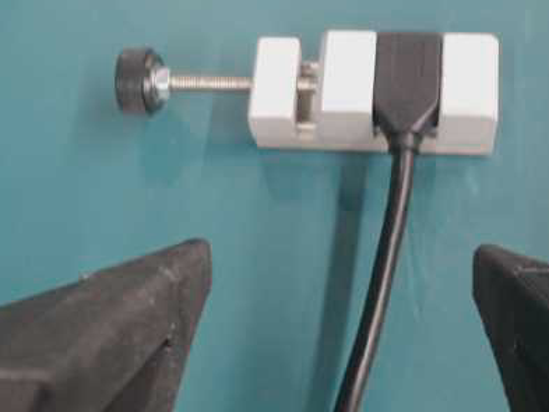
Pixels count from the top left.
- the surface at (539, 187) distance from viewpoint: 23.4 cm
- the surface at (56, 300) vs the surface at (161, 120) nearer: The surface at (56, 300)
- the surface at (539, 187) / the surface at (161, 120) distance: 10.7 cm
- estimated depth of the surface at (126, 256): 23.9 cm
